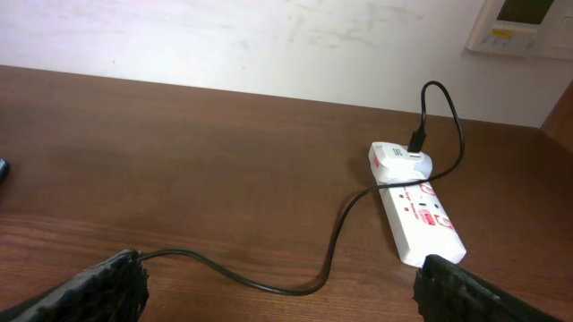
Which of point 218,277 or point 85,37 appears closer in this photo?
point 218,277

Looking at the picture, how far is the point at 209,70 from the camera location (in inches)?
23.31

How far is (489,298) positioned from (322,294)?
0.712 ft

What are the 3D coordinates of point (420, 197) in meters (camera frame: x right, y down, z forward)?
(0.164, 0.045, 0.348)

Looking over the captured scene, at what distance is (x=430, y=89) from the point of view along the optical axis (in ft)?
1.977

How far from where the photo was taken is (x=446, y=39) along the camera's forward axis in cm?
54.7

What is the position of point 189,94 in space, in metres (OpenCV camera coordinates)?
(-0.189, -0.132, 0.579)

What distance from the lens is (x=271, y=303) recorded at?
250 millimetres

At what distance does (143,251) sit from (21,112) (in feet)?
1.231

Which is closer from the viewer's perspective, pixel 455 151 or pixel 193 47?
pixel 455 151

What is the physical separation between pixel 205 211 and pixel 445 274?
0.282 metres

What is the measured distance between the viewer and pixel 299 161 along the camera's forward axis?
1.407 feet

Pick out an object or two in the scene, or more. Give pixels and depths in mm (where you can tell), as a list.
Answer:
- socket (421,219): 316 mm
- cable (331,250)
- white wall panel (514,21): 521 mm

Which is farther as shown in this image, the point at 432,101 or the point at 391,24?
the point at 432,101

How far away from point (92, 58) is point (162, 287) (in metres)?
0.541

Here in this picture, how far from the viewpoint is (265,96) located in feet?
2.005

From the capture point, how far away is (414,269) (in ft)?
0.965

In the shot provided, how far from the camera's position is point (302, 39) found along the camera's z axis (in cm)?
55.4
